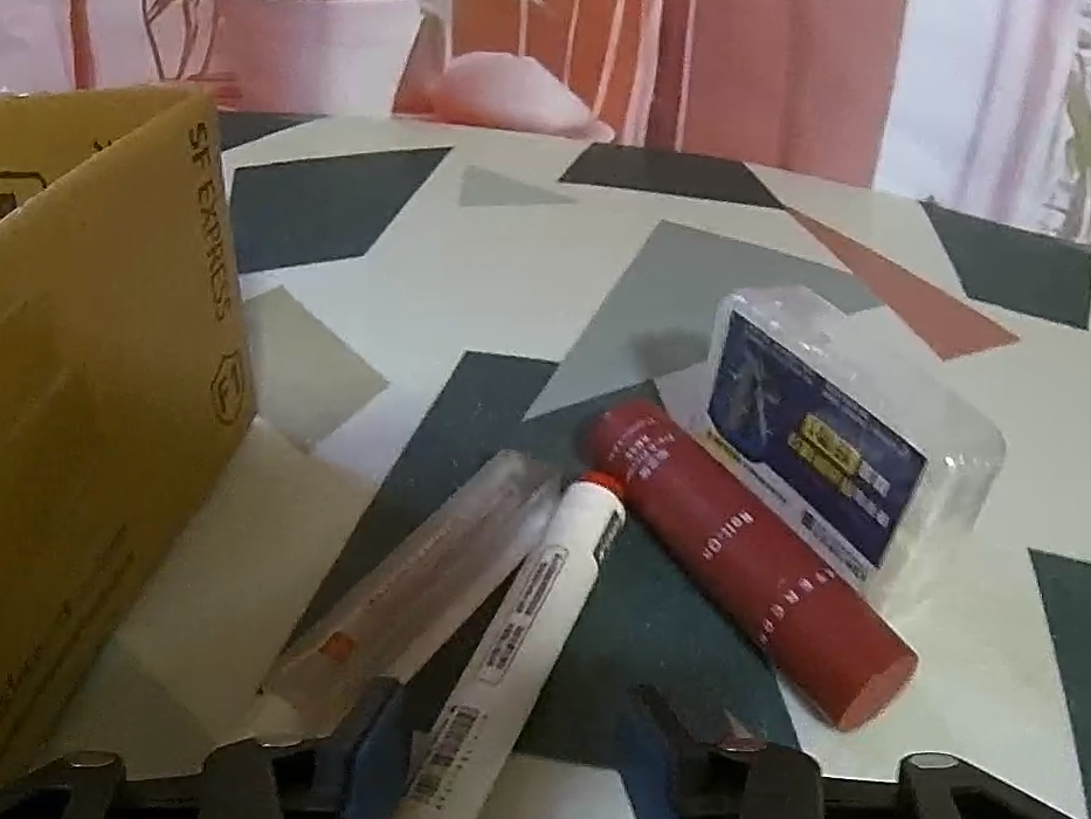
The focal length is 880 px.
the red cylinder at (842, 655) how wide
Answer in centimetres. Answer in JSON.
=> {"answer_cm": 2.4}
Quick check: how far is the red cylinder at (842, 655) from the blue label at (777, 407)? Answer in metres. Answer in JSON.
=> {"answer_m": 0.065}
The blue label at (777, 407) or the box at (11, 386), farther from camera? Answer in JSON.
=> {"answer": "blue label"}
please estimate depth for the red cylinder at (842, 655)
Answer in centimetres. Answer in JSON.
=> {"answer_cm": 17.4}
